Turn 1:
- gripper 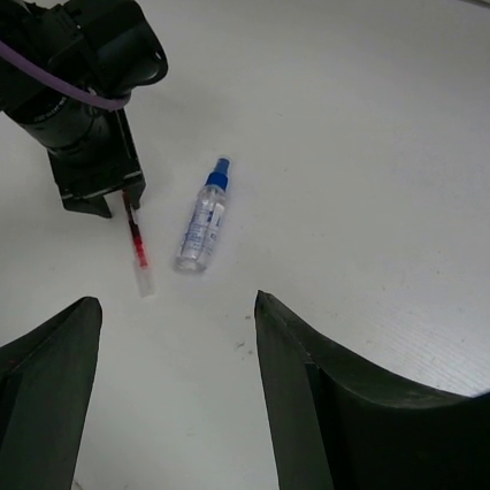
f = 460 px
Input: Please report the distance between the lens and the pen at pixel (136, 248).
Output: 483 mm
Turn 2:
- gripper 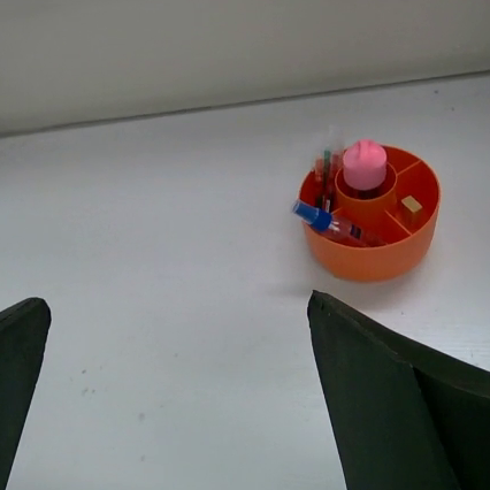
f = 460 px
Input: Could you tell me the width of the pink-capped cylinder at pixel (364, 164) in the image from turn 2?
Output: 41 mm
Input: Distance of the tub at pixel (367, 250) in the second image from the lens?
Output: 470 mm
